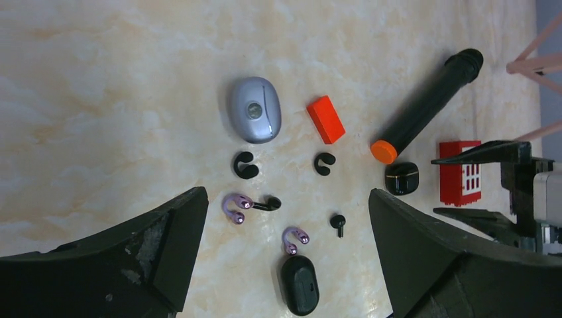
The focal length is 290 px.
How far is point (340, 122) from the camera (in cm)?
33.3
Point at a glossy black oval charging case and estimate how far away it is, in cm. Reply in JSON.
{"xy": [299, 283], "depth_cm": 30.1}
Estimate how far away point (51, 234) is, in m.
0.213
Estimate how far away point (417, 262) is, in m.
0.091
